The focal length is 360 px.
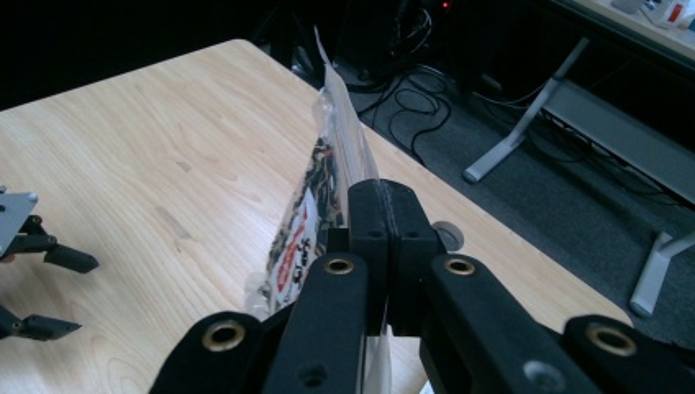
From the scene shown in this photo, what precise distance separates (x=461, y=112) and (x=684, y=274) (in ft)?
3.520

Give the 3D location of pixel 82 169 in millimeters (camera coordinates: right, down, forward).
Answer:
(-334, -34, 447)

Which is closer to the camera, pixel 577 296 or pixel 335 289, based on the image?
pixel 335 289

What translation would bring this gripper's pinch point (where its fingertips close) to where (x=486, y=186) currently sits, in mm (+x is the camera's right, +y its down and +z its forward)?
(551, -49, 1320)

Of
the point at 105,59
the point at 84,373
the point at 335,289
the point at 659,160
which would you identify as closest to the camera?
the point at 335,289

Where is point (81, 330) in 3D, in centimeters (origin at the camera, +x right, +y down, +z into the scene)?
(-25.3, 12.8, 33.7)

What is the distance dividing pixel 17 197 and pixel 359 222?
31.1 cm

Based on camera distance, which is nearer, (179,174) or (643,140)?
(179,174)

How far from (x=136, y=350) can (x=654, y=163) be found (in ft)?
5.341

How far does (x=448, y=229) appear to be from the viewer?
49.3 centimetres

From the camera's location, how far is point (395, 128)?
155.7 cm

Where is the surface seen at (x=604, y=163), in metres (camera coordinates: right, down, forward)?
(1.215, -0.158, 1.670)

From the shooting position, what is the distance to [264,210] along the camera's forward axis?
1.501 ft

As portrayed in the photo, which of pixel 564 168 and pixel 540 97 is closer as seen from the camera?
pixel 540 97

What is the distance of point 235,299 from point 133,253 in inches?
4.99

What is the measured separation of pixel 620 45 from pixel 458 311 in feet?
3.512

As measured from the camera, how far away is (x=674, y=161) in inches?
48.26

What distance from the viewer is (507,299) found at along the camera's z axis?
0.206 ft

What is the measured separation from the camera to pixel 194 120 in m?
0.535

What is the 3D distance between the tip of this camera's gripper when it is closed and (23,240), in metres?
0.354

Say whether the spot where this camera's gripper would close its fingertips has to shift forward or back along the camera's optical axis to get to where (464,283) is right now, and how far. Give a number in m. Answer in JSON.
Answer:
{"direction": "back", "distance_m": 0.045}

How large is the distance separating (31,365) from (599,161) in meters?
2.022

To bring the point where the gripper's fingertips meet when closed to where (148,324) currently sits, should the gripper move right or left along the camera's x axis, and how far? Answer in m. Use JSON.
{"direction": "left", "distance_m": 0.206}

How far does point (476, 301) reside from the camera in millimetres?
62

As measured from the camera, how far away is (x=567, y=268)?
125.1 cm

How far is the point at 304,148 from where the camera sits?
539 millimetres

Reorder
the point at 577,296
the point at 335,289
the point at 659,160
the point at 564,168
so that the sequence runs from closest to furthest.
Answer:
the point at 335,289
the point at 577,296
the point at 659,160
the point at 564,168
